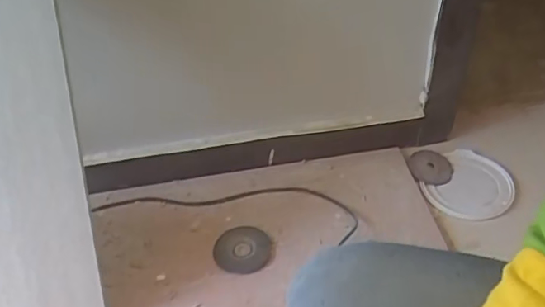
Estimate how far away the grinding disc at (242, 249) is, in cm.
92.2
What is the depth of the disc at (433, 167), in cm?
104.0
